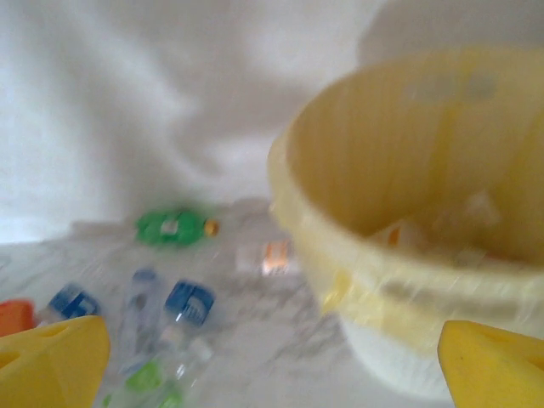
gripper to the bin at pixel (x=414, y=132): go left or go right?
Looks like right.
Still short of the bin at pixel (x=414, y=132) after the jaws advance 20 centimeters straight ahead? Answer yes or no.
yes
